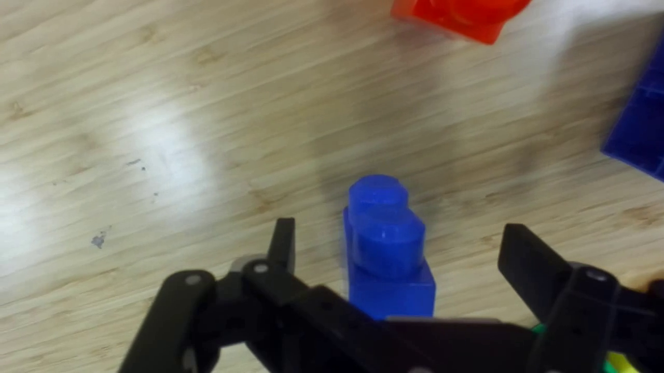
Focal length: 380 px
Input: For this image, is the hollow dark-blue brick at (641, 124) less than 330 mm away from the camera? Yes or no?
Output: yes
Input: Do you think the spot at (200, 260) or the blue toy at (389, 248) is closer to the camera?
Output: blue toy at (389, 248)
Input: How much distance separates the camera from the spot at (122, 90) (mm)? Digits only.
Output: 170
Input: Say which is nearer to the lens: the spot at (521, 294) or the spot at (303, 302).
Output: spot at (303, 302)
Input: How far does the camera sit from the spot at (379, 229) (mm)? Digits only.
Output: 139
